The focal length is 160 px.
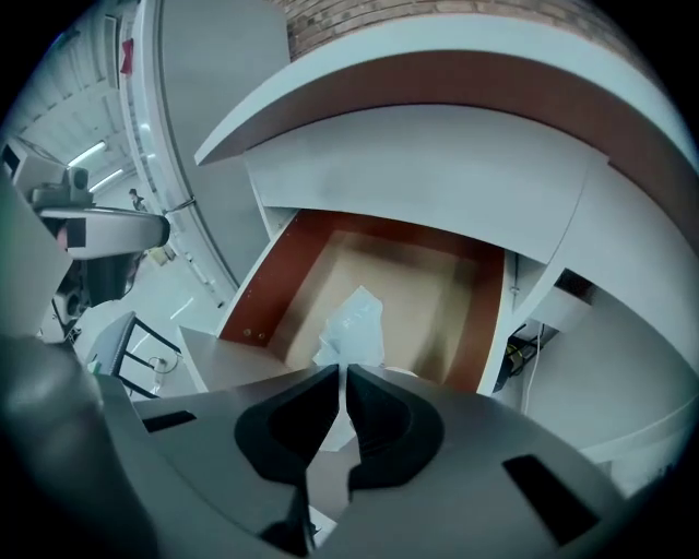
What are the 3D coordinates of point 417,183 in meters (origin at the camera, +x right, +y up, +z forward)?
(0.049, 0.069, 0.098)

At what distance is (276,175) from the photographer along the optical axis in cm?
15.8

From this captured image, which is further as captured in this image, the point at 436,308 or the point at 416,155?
the point at 436,308

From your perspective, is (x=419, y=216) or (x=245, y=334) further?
(x=245, y=334)

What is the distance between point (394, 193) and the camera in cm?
11.2

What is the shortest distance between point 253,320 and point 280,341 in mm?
60

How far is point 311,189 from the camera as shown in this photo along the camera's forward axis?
0.150 metres

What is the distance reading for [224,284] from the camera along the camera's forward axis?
0.531 metres

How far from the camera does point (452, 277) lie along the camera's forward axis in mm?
205

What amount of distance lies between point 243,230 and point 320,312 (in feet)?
1.507

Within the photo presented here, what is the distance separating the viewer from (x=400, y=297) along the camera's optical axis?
0.223m

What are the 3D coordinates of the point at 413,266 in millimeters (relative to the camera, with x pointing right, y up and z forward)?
(97, 26, 231)

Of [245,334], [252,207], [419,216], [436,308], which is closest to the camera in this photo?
[419,216]

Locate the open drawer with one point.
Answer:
(471, 329)

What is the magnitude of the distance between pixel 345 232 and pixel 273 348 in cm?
24.6

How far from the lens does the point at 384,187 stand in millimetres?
112

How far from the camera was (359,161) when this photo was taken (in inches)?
4.20

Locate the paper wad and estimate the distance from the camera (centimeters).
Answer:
(356,322), 11.4 centimeters

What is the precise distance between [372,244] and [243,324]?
0.241 meters
